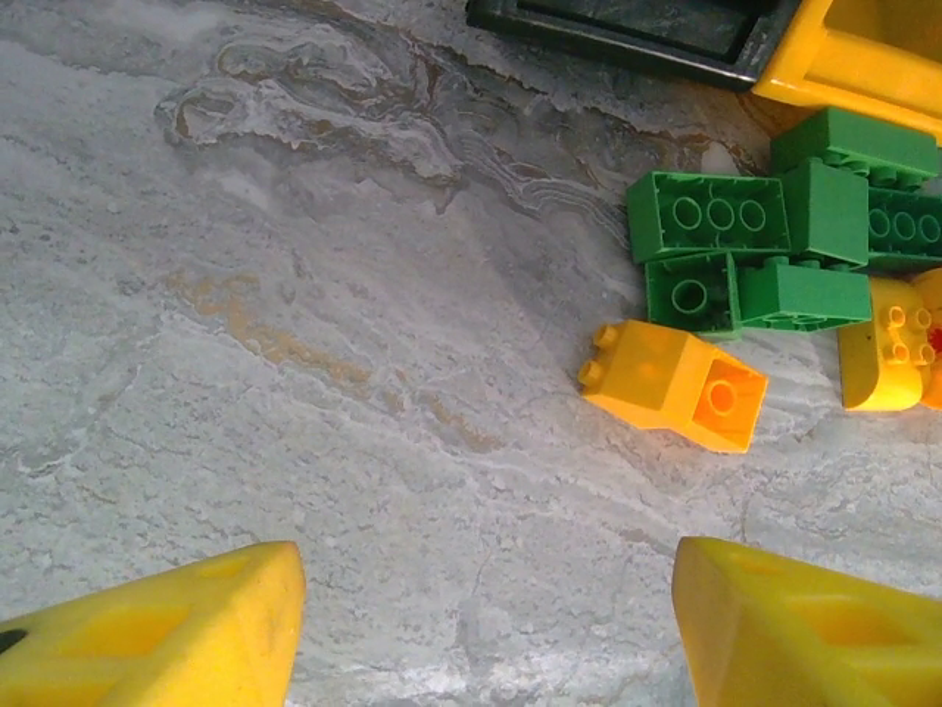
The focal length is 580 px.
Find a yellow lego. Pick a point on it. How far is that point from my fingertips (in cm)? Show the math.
Where the fingertips would meet: pixel (486, 571), depth ~ 9.3 cm
Yellow lego: pixel (655, 376), depth ~ 20.3 cm
Ahead = object depth - fingertip depth = 20.3 - 9.3 = 11.0 cm
Right of the fingertips ~ 6.1 cm
Down from the fingertips ~ -2.7 cm
Total distance = sqrt(ahead**2 + right**2 + down**2) = sqrt(11.0**2 + 6.1**2 + (-2.7)**2) = 12.9 cm
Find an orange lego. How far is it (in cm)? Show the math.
Position in the image: (888, 354)
Edge pixels: (881, 278), (891, 410)
Size in pixels = sqrt((891 - 881)**2 + (410 - 278)**2) = 132 px
True size ~ 6.0 cm
Distance from the camera = focal length * true size / size in pixels = 580 * 6.0 / 132 = 26.4 cm
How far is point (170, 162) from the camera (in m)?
0.190
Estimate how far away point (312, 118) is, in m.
0.206
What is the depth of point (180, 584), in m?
0.074
